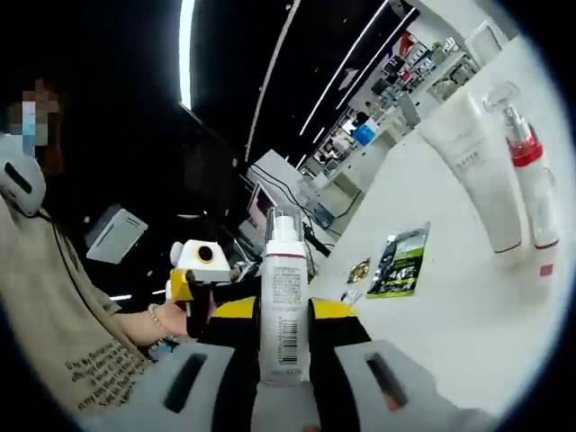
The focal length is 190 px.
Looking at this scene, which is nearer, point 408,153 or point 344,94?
point 408,153

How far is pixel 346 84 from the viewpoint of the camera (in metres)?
4.592

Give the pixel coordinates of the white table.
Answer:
(468,310)

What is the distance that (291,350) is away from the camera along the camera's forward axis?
0.283 ft

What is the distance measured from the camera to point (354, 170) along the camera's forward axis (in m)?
2.893

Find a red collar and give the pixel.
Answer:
(526, 152)

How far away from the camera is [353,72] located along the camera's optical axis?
430.9 centimetres

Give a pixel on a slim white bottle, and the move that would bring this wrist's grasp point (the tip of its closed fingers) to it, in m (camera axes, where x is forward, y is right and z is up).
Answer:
(284,292), offset (-0.025, -0.012, 0.011)

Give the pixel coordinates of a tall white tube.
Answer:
[472, 166]

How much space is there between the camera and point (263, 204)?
0.770m

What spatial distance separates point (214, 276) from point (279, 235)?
160 millimetres

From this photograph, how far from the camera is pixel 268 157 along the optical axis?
5.114m

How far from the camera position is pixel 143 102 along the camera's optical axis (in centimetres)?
133.9

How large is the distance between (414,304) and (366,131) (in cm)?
285.3

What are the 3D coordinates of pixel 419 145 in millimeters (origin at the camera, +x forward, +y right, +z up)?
(596, 550, 289)

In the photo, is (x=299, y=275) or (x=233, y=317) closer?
(x=233, y=317)

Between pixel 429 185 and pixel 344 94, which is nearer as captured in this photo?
pixel 429 185

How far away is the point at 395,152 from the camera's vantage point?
868 millimetres

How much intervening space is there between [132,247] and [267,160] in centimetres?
397.9

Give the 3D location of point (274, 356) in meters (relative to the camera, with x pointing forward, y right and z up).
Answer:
(0.084, -0.006, -0.079)

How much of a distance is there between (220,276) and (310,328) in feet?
0.595
